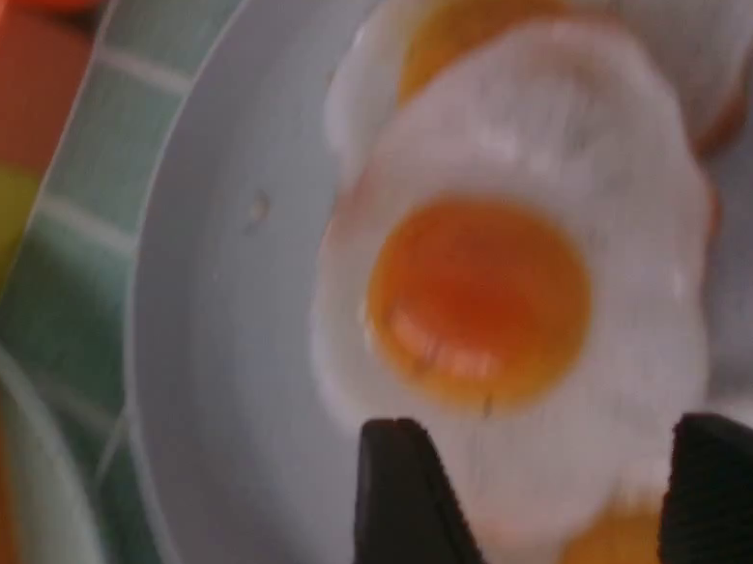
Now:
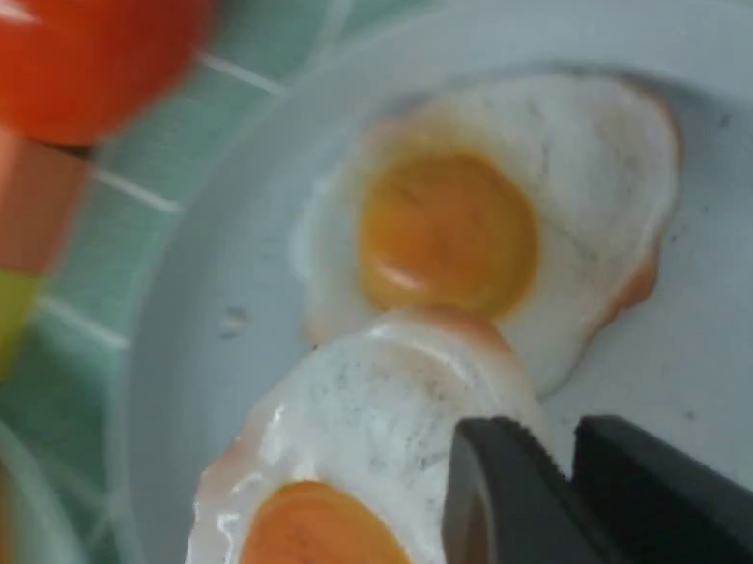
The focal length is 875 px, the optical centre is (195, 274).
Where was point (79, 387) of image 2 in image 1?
[88, 300]
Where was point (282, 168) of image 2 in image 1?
[309, 27]
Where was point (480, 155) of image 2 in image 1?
out of view
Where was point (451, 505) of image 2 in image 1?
moved
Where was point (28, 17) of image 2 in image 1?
out of view
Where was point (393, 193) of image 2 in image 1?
[440, 38]
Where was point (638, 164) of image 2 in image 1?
out of view
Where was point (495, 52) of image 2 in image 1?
out of view
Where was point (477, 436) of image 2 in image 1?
on the gripper
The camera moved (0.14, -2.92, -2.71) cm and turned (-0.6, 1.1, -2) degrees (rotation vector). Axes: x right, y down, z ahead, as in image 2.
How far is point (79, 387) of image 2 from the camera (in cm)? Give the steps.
Match in image 1: (88, 300)
Lens distortion: small
Without the rotation = (88, 300) rotated by (0.6, -1.1, 2) degrees = (70, 287)
Disparity in y = 287 - 387 = -100 px
Pixels from centre = 287 - 274 = 13 px
Depth = (focal length * move down - pixels from centre * move ahead) / disparity = (875 * (-2.92) - 13 * (-2.71)) / (-100) = (-2555 - (-35.23)) / (-100) = -2519.77 / (-100) = 25.2 cm
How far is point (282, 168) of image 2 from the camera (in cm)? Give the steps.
Match in image 1: (309, 27)
Lens distortion: small
Without the rotation = (309, 27) rotated by (0.6, -1.1, 2) degrees = (301, 22)
Disparity in y = 22 - 168 = -146 px
Pixels from centre = 22 - 274 = -252 px
Depth = (focal length * move down - pixels from centre * move ahead) / disparity = (875 * (-2.92) - (-252) * (-2.71)) / (-146) = (-2555 - 682.92) / (-146) = -3237.92 / (-146) = 22.2 cm
